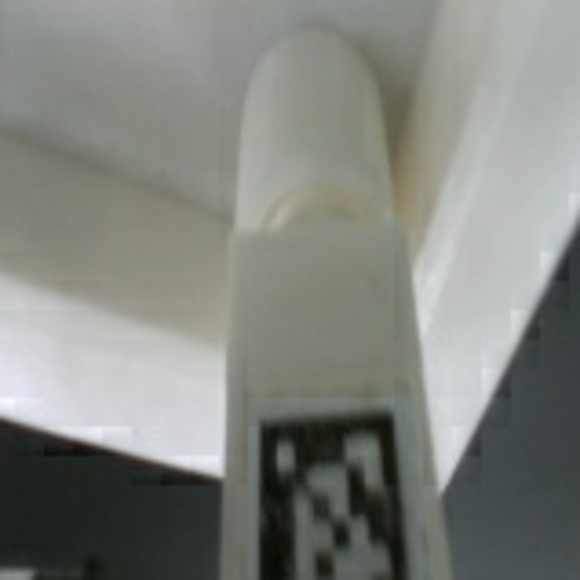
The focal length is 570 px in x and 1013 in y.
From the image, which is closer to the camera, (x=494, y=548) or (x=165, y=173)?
(x=165, y=173)

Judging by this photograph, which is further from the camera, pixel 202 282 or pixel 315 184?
pixel 202 282

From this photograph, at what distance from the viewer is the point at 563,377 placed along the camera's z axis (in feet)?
0.558

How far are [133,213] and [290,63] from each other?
0.139ft

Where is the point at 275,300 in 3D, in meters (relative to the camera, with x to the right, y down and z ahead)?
(-0.002, 0.001, 0.093)

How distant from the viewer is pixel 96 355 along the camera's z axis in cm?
12.6

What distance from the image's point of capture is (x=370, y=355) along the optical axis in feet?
0.288

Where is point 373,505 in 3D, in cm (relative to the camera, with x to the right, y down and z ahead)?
(1.2, 1.7, 7.9)

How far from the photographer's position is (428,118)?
0.115 meters

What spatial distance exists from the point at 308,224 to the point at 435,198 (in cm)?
2.6

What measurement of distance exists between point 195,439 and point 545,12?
90mm

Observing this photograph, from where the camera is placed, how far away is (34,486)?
0.640 ft

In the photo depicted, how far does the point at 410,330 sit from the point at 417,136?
3.8cm

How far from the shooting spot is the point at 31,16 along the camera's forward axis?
0.120m

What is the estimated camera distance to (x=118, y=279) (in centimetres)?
12.5

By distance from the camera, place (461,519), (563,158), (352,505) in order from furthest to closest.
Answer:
(461,519) > (563,158) > (352,505)

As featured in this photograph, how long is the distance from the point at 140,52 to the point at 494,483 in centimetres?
13.8

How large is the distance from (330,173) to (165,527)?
0.129 m

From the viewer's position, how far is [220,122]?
0.129 meters

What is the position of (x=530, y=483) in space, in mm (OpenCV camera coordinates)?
(81, 37, 191)

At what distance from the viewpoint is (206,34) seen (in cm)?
12.1

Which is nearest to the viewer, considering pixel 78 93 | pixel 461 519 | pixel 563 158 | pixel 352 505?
pixel 352 505

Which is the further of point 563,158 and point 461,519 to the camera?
point 461,519
